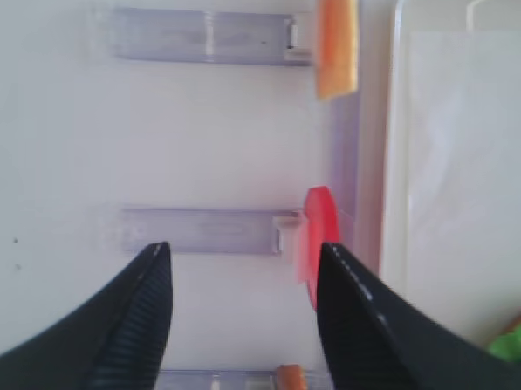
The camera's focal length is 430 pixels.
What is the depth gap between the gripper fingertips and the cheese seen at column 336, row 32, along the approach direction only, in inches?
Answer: Close to 5.4 inches.
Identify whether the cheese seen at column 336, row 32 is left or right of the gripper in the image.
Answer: Right, I think.
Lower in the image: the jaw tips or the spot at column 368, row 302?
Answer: The spot at column 368, row 302 is lower in the image.
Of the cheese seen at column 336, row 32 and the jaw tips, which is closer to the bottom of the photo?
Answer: The jaw tips are closer to the bottom edge than the cheese seen at column 336, row 32.
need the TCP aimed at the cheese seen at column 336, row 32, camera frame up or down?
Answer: Move up in the image.
